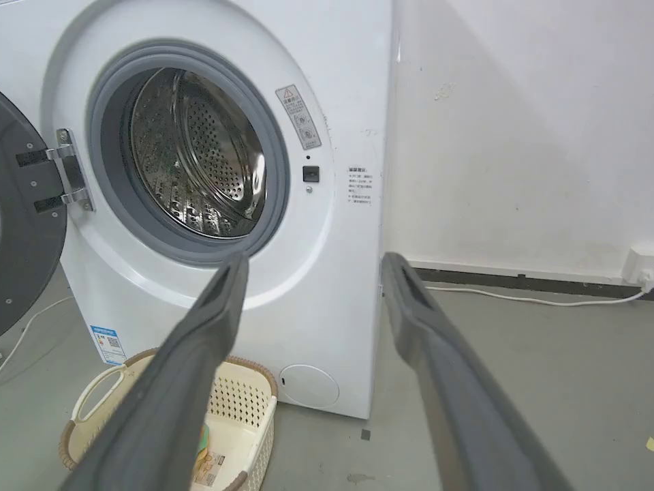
Please tell me the depth of the surface at (536, 76) as seen from the camera.
a) 1123mm b) 777mm
=> b)
Compared with the surface at (384, 345), is the surface at (315, 363) farther from the camera?
a) Yes b) No
=> b)
Please identify which of the surface at (564, 127) and the surface at (353, 397) is nearest the camera.
a) the surface at (564, 127) b) the surface at (353, 397)
=> b)
how far away is the surface at (188, 299) from the camera in this shot
a) 595mm b) 1266mm
=> a)
Tell me how far into the scene the surface at (369, 433) sits, measured from the camera.
a) 130mm b) 1385mm c) 630mm d) 287mm
=> c)
